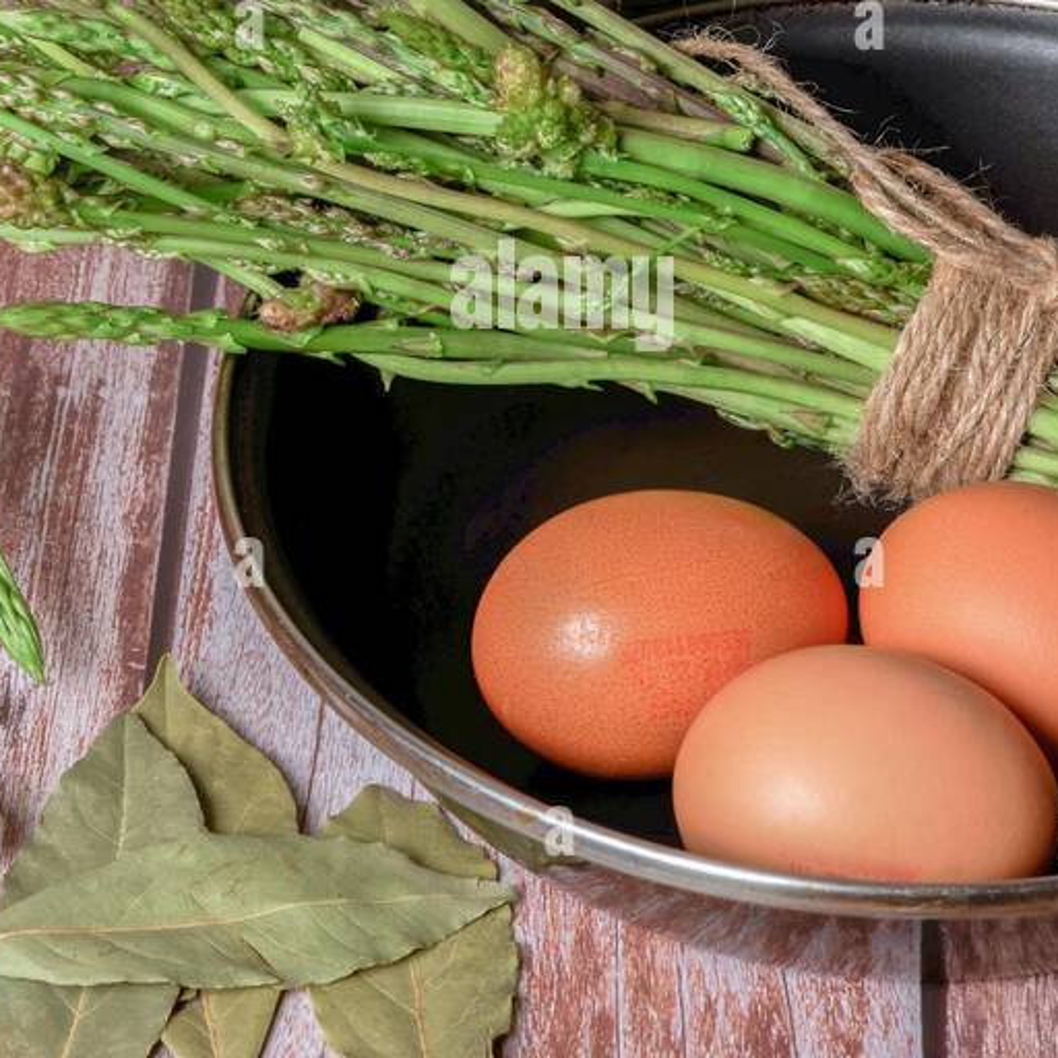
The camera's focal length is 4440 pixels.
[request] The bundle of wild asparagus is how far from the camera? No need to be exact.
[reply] Its depth is about 29 inches.
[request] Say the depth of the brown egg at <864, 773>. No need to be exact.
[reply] The depth is 26 inches.
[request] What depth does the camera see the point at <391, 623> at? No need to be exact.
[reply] Close to 29 inches.
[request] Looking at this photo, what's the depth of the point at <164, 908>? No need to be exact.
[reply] I'd say 28 inches.
